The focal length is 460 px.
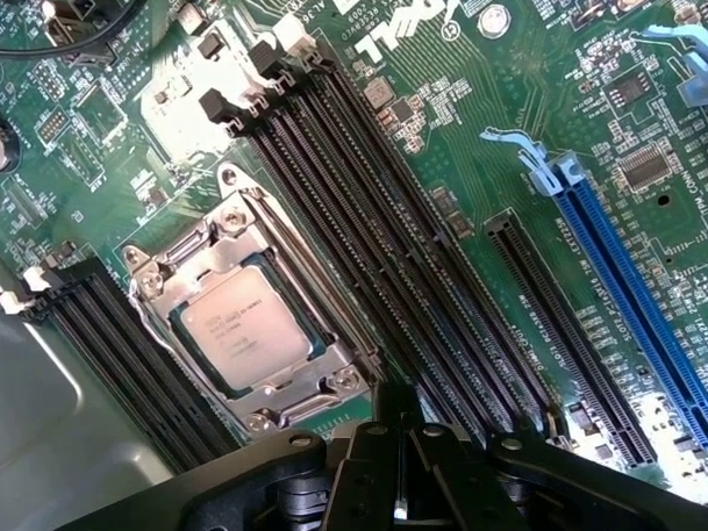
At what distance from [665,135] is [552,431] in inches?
3.67

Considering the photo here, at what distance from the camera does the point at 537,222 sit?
0.136 metres

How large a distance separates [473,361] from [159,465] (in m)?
0.162

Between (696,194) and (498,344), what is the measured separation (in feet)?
0.228

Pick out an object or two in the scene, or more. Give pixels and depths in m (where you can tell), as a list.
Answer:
- green motherboard (476,140)
- cpu (244,327): 0.167 m

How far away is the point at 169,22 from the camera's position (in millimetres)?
148

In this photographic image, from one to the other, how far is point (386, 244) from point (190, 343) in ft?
0.292

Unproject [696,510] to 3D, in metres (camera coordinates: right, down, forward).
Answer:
(0.058, 0.042, 0.076)

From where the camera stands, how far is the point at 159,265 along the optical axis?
17.2 centimetres

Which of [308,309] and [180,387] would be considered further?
[180,387]

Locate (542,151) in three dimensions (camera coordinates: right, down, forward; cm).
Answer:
(4.8, -2.9, 11.6)

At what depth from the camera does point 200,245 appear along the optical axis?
16.5cm

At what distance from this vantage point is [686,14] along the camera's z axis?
111 millimetres

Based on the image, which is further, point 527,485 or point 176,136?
point 176,136

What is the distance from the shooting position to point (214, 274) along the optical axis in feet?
0.540

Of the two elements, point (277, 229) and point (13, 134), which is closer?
point (277, 229)

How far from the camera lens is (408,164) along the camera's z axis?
0.461 feet

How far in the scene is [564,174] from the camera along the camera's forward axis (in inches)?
4.62
